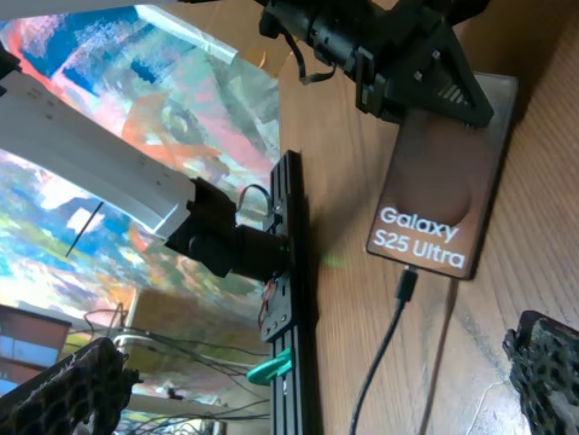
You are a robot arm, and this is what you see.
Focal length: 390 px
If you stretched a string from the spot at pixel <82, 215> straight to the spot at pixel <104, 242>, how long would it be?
14.0 centimeters.
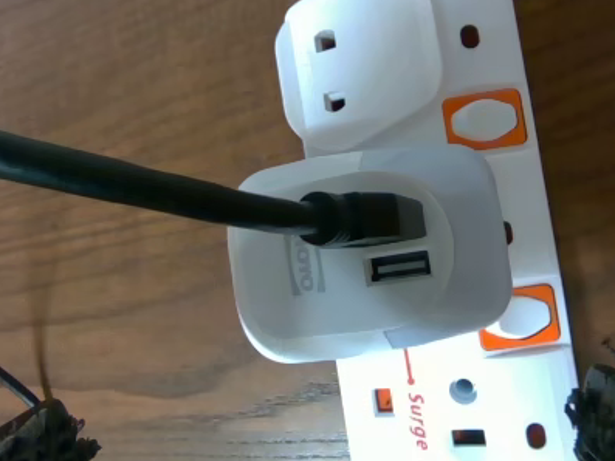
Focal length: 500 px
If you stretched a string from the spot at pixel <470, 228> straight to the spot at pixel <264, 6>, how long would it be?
12.6 centimeters.
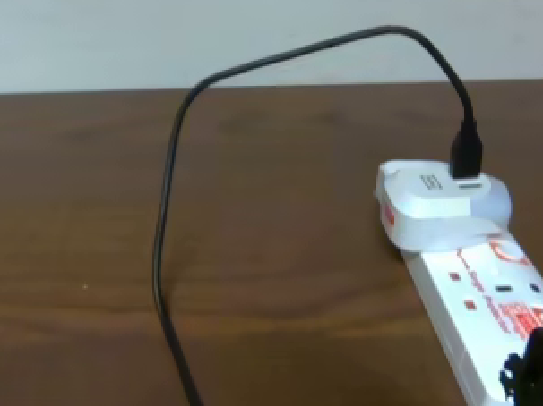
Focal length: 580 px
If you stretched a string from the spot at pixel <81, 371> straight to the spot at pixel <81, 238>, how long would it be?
11.6 centimeters.
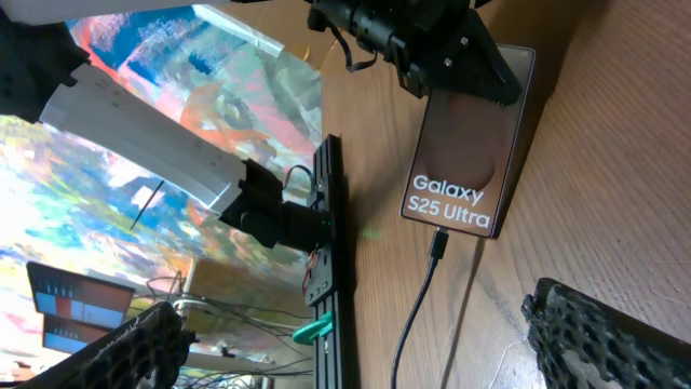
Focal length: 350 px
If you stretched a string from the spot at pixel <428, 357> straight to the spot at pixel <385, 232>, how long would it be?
15.2 centimeters.
